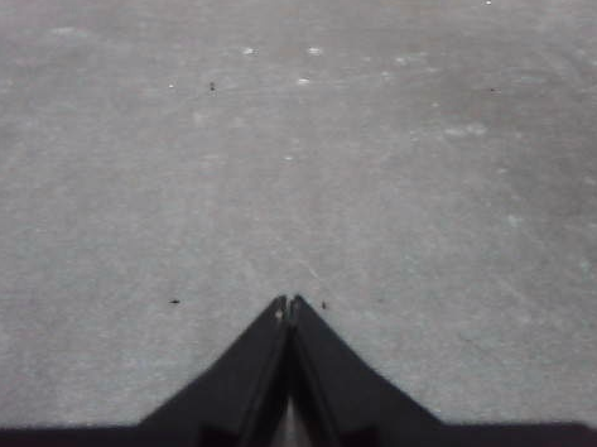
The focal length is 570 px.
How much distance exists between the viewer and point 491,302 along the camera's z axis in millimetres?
284

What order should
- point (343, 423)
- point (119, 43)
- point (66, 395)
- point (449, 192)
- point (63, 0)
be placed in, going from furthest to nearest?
point (63, 0), point (119, 43), point (449, 192), point (66, 395), point (343, 423)

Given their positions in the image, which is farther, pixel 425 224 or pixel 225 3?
pixel 225 3

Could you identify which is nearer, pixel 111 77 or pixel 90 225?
pixel 90 225

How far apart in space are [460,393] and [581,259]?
4.74 inches

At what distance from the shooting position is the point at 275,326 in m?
0.114

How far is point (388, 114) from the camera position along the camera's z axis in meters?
0.436

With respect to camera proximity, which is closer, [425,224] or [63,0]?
[425,224]

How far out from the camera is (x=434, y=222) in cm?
33.2

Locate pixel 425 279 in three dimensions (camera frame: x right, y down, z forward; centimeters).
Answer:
(6.5, 2.9, 29.5)

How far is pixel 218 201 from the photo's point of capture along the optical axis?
341 mm

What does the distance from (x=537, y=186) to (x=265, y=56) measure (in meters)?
0.271

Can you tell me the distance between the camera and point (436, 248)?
12.38 inches

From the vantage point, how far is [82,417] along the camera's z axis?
0.744ft

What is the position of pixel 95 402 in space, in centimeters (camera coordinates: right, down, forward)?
(-8.1, 7.1, 23.2)

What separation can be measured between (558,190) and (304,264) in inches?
6.96

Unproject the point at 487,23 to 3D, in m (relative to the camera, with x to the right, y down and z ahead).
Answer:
(0.201, -0.213, 0.606)

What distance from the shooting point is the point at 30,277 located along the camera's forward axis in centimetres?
28.5

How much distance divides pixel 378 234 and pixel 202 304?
0.351 feet

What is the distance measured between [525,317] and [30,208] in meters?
0.272

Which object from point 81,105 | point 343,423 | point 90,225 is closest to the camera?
point 343,423

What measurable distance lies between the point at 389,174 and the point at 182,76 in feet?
0.698

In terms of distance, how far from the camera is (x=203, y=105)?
438 mm
